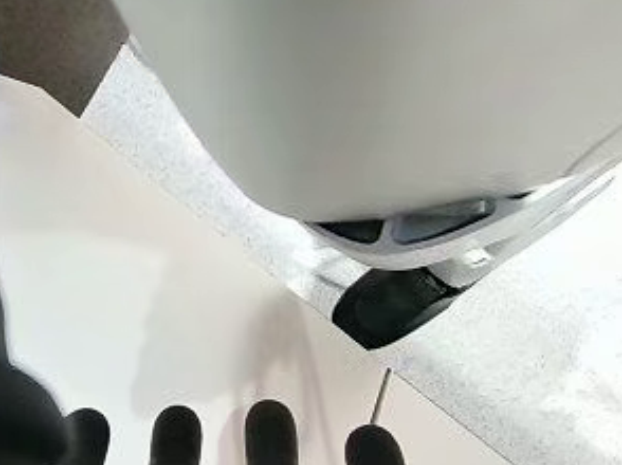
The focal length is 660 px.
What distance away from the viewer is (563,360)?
614mm

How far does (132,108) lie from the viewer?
24.83 inches

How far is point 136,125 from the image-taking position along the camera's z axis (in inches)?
24.80

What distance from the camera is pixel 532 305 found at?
2.034 feet

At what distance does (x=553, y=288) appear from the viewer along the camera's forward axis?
24.37 inches

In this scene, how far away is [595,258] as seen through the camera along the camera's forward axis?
615 millimetres

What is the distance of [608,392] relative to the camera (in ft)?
1.996

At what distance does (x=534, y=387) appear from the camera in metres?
0.614

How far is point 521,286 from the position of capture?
24.49 inches
